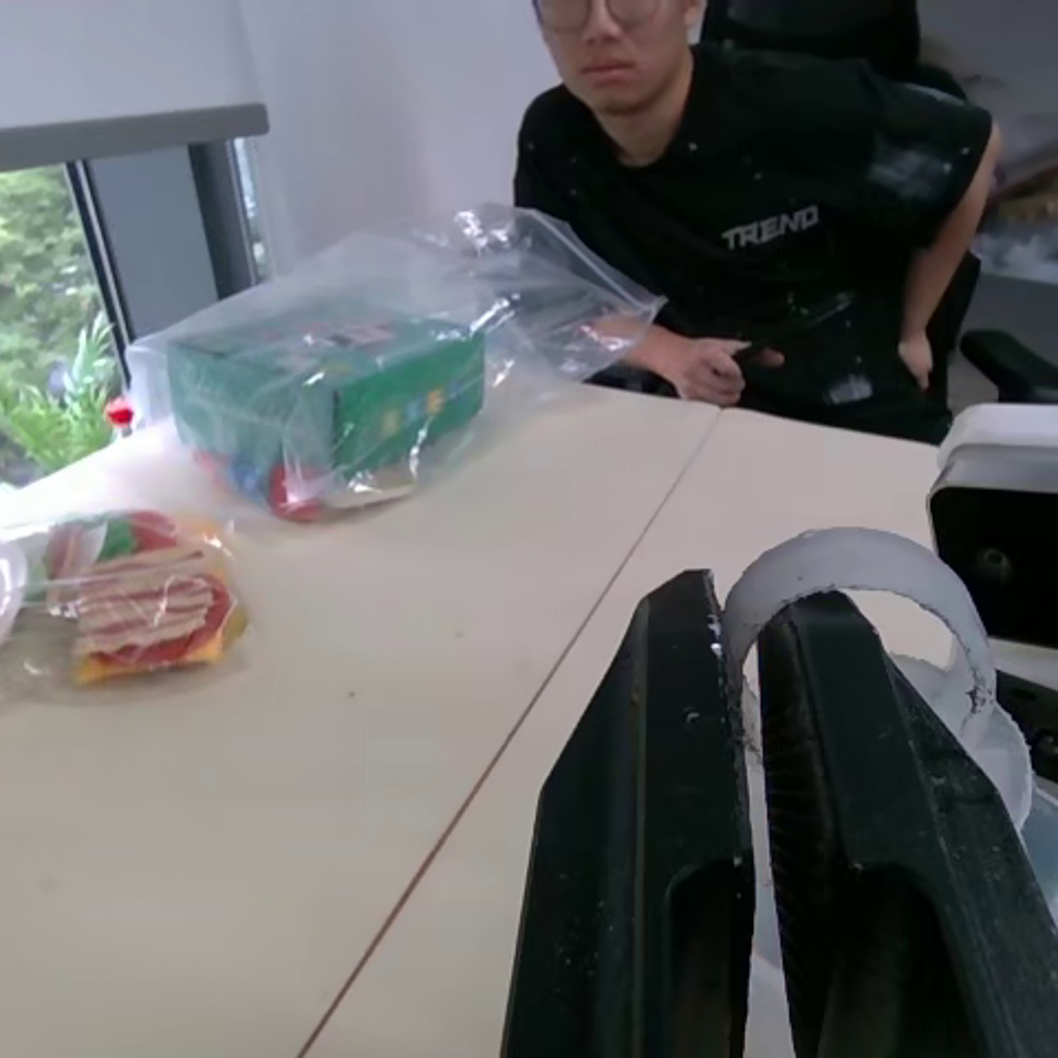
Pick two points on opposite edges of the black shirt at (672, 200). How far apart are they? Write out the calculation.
Physical size ≈ 46.6 cm
Opposite edges: (518, 161), (911, 261)
Size in pixels = sqrt((911 - 518)^2 + (261 - 161)^2) = 406 px
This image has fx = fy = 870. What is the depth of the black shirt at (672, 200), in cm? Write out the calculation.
Distance = focal length * physical size / size in pixels = 870 * 46.6 / 406 = 99.9 cm
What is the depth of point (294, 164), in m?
1.002
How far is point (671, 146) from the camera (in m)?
0.931
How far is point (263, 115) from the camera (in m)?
0.948
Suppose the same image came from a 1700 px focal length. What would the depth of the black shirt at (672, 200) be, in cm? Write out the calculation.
Distance = focal length * physical size / size in pixels = 1700 * 46.6 / 406 = 195.1 cm
